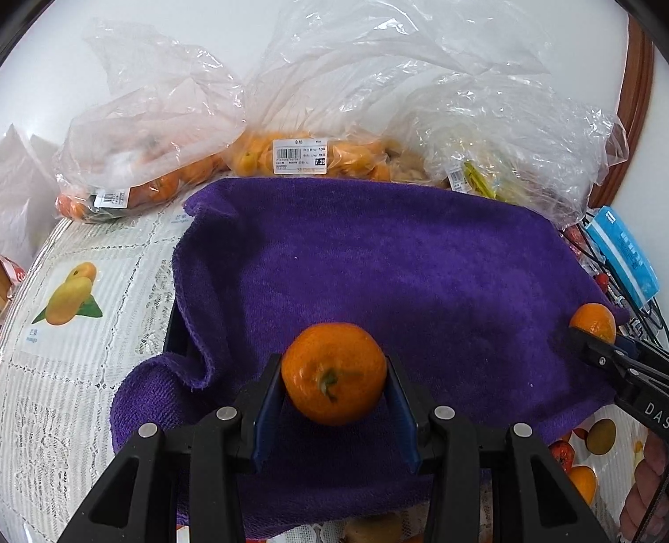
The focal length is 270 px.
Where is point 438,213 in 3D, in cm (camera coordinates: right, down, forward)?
(9.2, -5.2, 22.7)

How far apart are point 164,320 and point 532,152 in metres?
0.341

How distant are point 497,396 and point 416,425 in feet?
0.332

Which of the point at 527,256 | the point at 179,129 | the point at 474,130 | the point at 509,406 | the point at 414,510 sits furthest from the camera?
the point at 527,256

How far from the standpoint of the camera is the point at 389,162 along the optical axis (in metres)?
0.262

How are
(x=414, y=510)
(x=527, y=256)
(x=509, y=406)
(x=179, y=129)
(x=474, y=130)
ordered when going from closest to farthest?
(x=414, y=510), (x=509, y=406), (x=179, y=129), (x=474, y=130), (x=527, y=256)

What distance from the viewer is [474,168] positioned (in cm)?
23.3

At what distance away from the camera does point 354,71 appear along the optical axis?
0.561 feet

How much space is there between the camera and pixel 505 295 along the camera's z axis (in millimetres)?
187

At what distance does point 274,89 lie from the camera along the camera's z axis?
0.502 ft

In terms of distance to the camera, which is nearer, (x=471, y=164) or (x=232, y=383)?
(x=232, y=383)

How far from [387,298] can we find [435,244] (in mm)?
82

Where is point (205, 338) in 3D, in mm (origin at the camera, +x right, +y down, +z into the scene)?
(-58, 29, 110)

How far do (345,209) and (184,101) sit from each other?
5.82 inches

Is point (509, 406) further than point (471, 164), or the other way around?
point (471, 164)

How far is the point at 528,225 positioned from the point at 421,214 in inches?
5.29

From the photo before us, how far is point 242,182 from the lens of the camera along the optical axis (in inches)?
7.45

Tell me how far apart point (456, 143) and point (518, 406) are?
22.6 centimetres

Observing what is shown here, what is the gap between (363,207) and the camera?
0.213m

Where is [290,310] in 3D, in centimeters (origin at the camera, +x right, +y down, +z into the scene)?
(-2.5, 2.2, 15.6)

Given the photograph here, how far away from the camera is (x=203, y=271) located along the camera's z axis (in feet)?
0.437

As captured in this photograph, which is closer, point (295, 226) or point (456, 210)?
point (295, 226)

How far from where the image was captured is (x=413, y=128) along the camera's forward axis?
22.4cm
